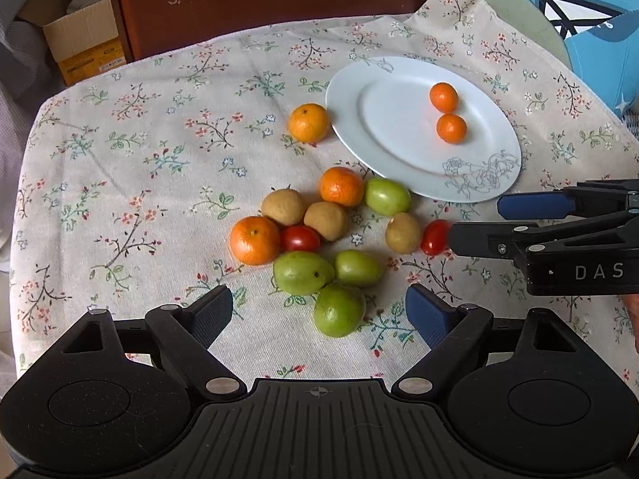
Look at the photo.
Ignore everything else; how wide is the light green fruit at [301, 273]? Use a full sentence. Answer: Edge to edge, the light green fruit at [301, 273] spans 3.6 cm.
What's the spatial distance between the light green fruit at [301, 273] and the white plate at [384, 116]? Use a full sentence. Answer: As the crow flies, the light green fruit at [301, 273] to the white plate at [384, 116] is 18.5 cm.
